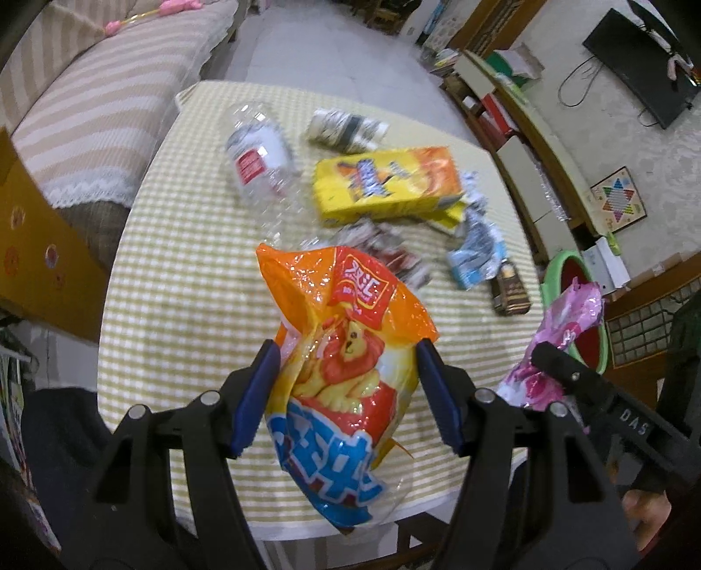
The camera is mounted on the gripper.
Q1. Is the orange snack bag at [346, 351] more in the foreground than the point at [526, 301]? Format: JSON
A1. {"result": true}

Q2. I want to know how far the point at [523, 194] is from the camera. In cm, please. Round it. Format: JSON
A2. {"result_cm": 115}

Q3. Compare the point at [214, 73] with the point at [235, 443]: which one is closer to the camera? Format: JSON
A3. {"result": "point at [235, 443]"}

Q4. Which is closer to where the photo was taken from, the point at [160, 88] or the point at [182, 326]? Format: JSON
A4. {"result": "point at [182, 326]"}

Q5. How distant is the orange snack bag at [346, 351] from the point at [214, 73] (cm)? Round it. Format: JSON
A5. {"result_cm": 151}

